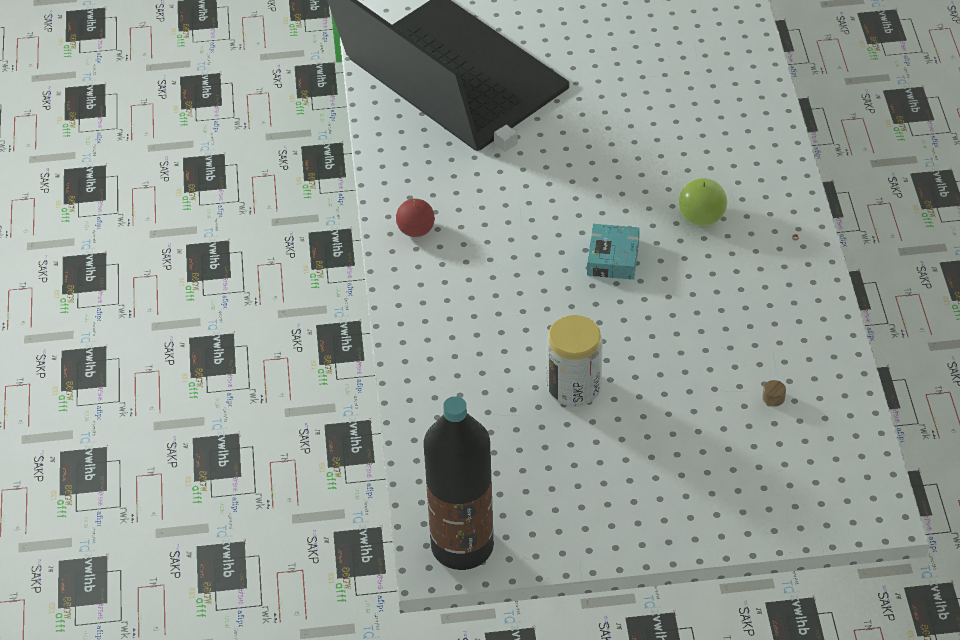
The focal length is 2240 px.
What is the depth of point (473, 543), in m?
3.051
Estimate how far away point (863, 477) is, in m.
3.180
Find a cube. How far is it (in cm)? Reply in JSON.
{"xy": [505, 138], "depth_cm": 360.0}
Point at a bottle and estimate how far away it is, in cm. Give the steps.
Location: (459, 488)
Edges: (426, 484), (491, 481)
Size in the image = sqrt((491 - 426)^2 + (484 - 481)^2) = 65 px
Actual size: about 8.6 cm
Depth = focal length * actual size / size in the image = 2240 * 8.6 / 65 = 296.4 cm
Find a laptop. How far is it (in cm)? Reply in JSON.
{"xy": [437, 87], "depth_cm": 354.5}
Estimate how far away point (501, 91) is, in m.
3.691
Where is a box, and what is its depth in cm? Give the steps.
Location: (613, 251)
Edges: (589, 249), (636, 253)
Size in the image = sqrt((636 - 589)^2 + (253 - 249)^2) = 47 px
Actual size: about 7.2 cm
Depth = focal length * actual size / size in the image = 2240 * 7.2 / 47 = 343.1 cm
